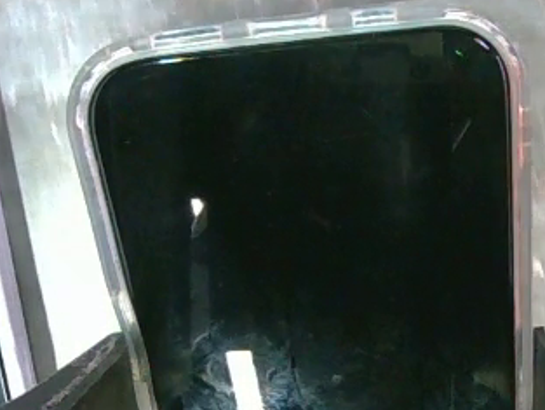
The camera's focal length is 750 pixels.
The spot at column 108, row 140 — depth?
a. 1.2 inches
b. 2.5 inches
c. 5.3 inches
c
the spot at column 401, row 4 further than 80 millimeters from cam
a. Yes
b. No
a
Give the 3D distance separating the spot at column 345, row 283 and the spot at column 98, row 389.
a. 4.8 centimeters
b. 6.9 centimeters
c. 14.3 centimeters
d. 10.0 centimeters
a
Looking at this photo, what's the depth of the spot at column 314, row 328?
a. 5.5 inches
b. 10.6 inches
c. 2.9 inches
a
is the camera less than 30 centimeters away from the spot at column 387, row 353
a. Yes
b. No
a
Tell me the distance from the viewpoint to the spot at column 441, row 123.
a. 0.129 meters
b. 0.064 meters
a
